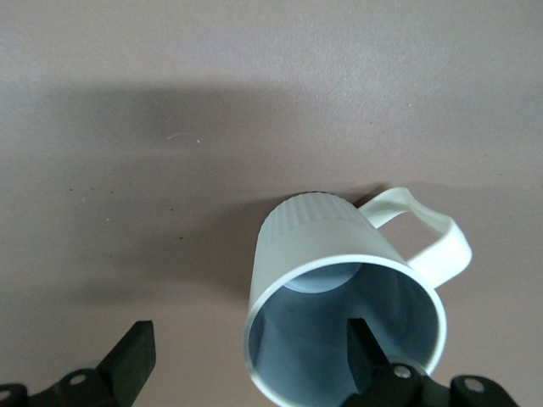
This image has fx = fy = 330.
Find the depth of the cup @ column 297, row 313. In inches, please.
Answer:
8.2 inches
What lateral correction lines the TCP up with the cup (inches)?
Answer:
right 1.0 inches
